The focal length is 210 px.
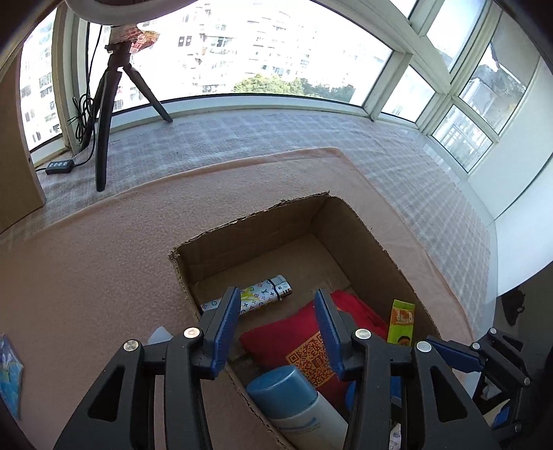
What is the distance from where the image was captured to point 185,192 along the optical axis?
0.801 ft

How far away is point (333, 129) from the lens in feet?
1.60

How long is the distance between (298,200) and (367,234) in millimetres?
78

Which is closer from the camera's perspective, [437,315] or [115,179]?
[115,179]

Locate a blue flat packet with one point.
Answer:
(10,374)

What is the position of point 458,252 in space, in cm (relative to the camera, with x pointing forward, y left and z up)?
(38.0, -44.1, -3.9)

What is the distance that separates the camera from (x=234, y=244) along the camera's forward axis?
0.18 metres

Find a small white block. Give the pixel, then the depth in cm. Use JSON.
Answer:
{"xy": [161, 336], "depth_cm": 14.4}

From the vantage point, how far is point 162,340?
0.14 metres

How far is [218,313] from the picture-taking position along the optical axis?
9.6 centimetres

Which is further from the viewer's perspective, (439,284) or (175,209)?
(439,284)

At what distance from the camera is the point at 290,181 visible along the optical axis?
31.0cm

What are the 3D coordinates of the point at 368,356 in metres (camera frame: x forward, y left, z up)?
(0.063, -0.033, -0.043)

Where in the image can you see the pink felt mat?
(86,277)

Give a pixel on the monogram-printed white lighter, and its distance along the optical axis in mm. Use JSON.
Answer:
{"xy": [256, 298], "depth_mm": 180}

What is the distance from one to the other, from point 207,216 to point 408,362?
230 mm

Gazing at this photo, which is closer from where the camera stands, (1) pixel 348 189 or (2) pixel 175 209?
(2) pixel 175 209

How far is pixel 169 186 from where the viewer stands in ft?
0.79

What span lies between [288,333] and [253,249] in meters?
0.09

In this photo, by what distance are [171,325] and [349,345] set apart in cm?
15.6

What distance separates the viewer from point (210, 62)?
31.4 centimetres
